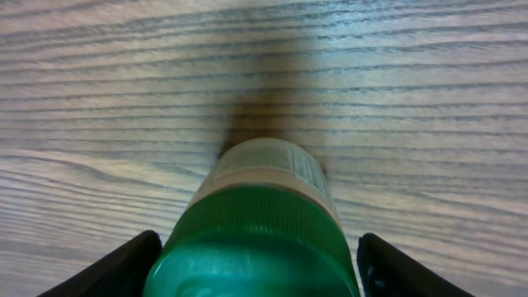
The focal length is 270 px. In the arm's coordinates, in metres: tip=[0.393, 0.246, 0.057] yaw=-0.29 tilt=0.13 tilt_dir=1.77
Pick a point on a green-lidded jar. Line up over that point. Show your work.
Green-lidded jar: pixel (257, 246)
Going straight down, the gripper lands at: (268, 173)
Gap right in the picture ~ 0.000 m
Gap up in the picture ~ 0.020 m (as if seen from straight overhead; perspective puts the point's pixel below the landing spot)
Picture right, in the arm's axes = (cos(yaw), sin(yaw)) = (cos(-0.29), sin(-0.29)) = (0.958, -0.286)
Picture up, in the arm's axes = (-sin(yaw), cos(yaw)) = (0.286, 0.958)
Move = gap right * picture right + gap up * picture up = 0.000 * (0.958, -0.286) + 0.020 * (0.286, 0.958) = (0.006, 0.019) m
New position = tip + move = (0.393, 0.246) + (0.006, 0.019) = (0.399, 0.265) m
Distance to move = sqrt(0.006**2 + 0.019**2) = 0.01992 m
Lined up to begin with (within 0.02 m)? 0.01992 < 0.02, so yes
